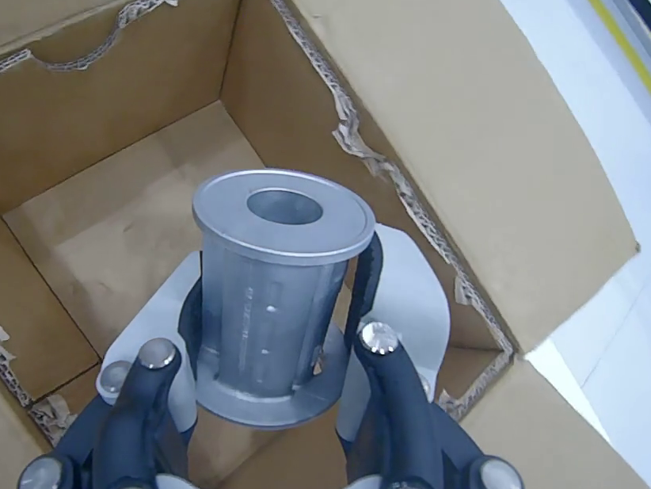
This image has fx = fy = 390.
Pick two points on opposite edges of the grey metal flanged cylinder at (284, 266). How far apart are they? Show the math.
Physical size ≈ 7.2 cm
Endpoints: (283, 170), (286, 426)
Apparent size = √((286 - 283)² + (426 - 170)²) = 256 px
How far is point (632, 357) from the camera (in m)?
1.335
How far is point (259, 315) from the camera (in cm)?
9.8
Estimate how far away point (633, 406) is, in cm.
130.6
